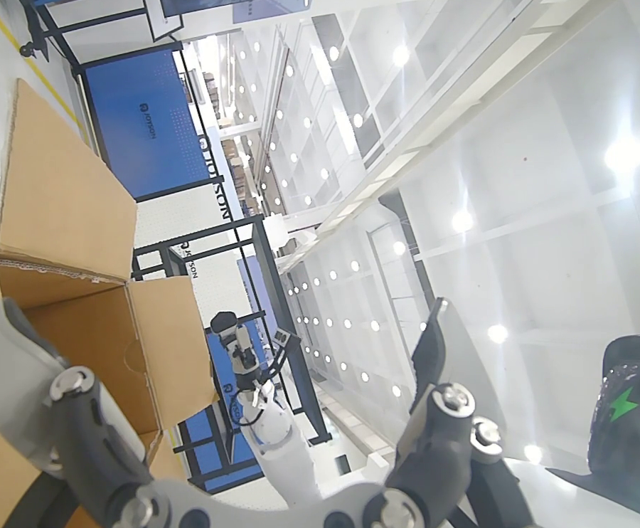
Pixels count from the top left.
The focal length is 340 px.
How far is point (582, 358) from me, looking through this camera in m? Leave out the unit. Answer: 4.3
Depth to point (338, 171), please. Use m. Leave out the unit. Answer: 6.1
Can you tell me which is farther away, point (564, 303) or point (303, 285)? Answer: point (303, 285)
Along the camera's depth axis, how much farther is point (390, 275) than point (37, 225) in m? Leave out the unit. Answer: 6.2
